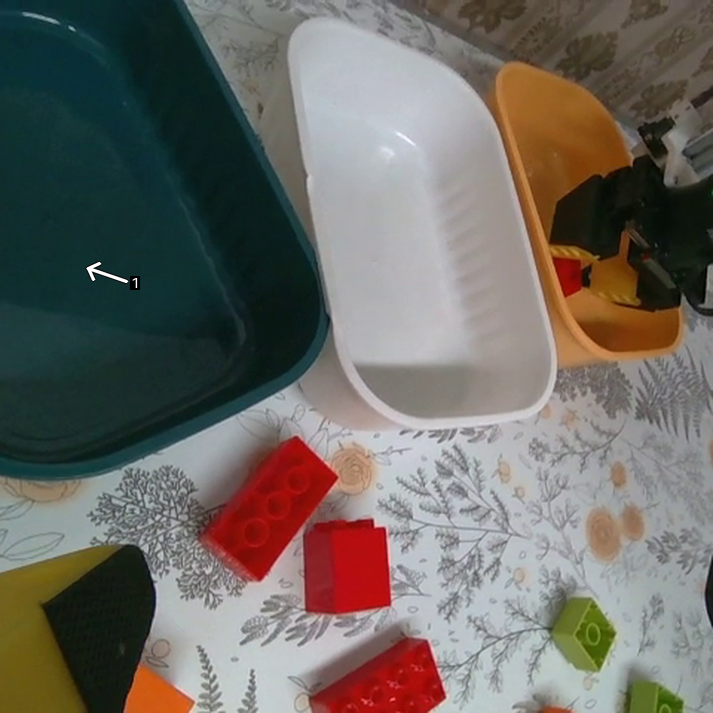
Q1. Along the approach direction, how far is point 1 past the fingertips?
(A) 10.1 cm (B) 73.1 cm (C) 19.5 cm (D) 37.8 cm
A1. (C) 19.5 cm

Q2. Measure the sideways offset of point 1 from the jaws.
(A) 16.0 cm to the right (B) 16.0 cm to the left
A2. (B) 16.0 cm to the left

